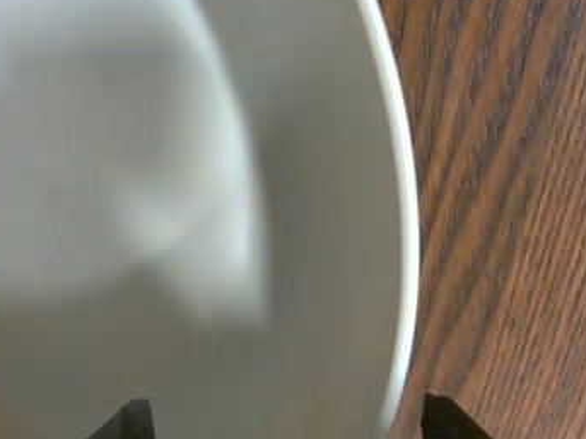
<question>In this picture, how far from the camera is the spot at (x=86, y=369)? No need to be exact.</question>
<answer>The camera is 16 cm from the spot at (x=86, y=369).</answer>
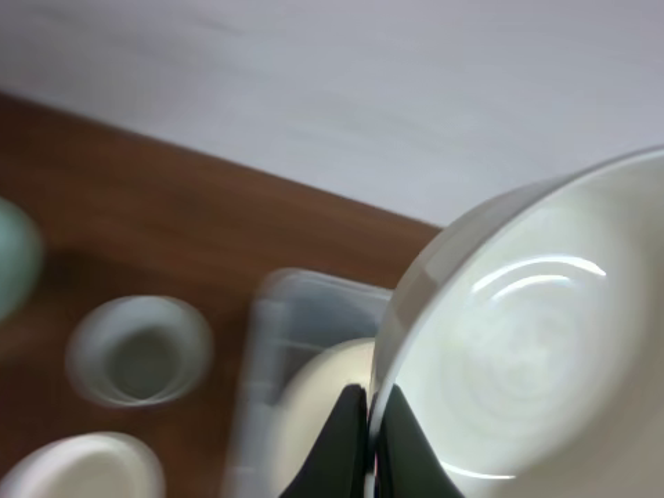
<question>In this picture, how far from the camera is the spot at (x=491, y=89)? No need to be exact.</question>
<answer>The camera is 40 cm from the spot at (x=491, y=89).</answer>
